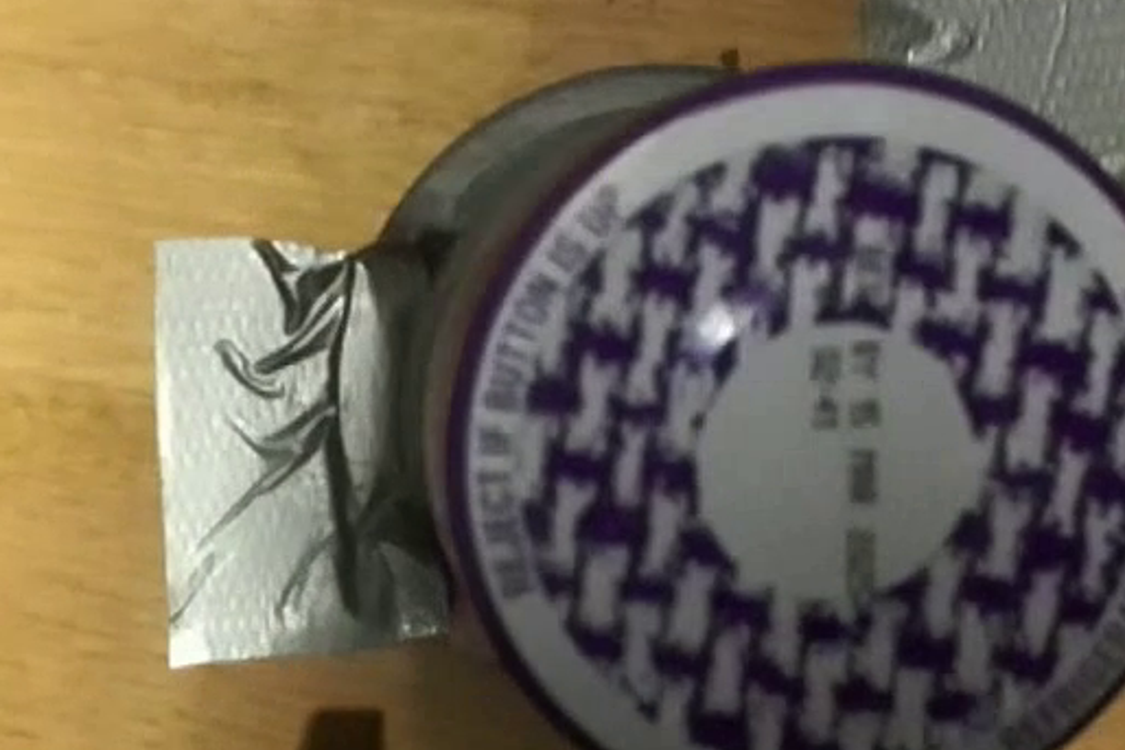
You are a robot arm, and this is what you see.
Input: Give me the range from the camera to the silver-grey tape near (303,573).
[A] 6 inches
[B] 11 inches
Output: B
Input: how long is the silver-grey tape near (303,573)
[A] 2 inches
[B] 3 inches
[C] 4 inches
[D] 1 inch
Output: B
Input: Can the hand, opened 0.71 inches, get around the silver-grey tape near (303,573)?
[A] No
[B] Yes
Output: A
